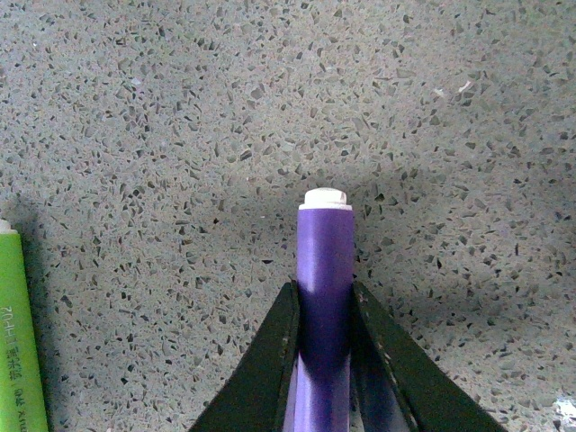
camera-to-pixel (454, 293) distance (inches) = 3.9
camera-to-pixel (93, 343) distance (inches) = 4.6
camera-to-pixel (382, 131) distance (inches) = 4.1
camera-to-pixel (159, 217) distance (inches) = 4.5
camera-to-pixel (438, 246) distance (inches) = 3.9
